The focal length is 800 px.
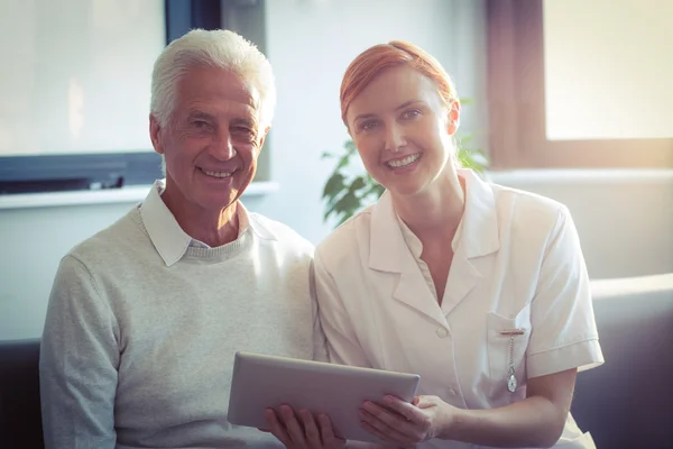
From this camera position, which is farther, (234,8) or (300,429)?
(234,8)

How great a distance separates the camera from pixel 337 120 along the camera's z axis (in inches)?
134

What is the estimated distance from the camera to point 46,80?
9.70ft

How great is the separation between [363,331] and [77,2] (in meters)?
1.93

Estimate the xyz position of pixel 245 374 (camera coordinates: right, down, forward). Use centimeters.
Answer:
(-16, 26, 138)

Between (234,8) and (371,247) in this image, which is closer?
(371,247)

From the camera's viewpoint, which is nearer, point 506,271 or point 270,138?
point 506,271

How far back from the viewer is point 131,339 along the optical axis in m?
1.55

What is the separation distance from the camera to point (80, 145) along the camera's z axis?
3064 millimetres

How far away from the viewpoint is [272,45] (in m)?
3.26

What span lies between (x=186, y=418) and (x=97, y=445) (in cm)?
17

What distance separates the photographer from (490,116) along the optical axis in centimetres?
371

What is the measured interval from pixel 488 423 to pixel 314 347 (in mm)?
434

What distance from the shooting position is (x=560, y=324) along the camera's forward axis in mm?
1647

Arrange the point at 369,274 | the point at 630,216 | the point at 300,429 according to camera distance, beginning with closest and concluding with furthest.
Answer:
the point at 300,429, the point at 369,274, the point at 630,216

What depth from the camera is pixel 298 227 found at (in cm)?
335

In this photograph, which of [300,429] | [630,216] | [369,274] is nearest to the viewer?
[300,429]

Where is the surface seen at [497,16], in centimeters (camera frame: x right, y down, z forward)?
(72, -94, 361)

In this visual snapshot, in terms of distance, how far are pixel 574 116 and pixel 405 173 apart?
6.43 ft

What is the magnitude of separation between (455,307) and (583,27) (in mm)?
2078

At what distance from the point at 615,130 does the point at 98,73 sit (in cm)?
206

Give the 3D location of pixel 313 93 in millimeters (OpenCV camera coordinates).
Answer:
(-96, -547, 3354)

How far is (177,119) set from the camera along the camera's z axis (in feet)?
5.38
